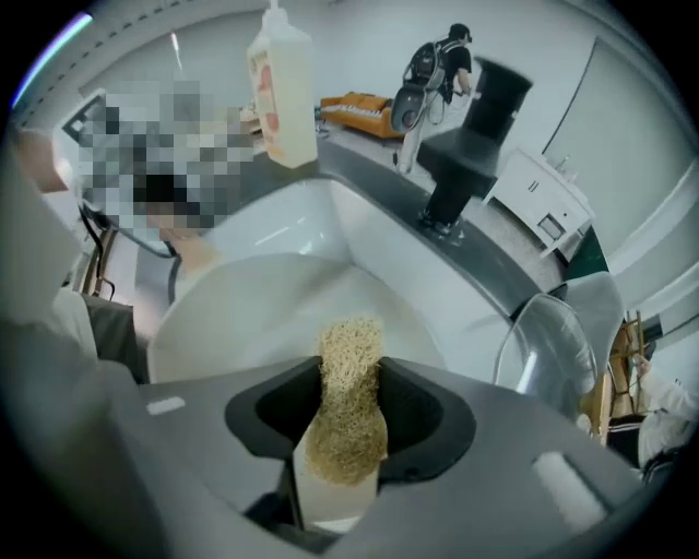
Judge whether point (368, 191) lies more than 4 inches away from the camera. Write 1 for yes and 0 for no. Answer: 1
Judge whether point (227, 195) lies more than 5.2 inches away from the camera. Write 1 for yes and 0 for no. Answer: 1
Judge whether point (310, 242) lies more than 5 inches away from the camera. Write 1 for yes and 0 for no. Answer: 1
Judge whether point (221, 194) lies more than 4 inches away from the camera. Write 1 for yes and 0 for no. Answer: 1
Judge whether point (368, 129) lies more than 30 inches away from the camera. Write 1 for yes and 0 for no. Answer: 1
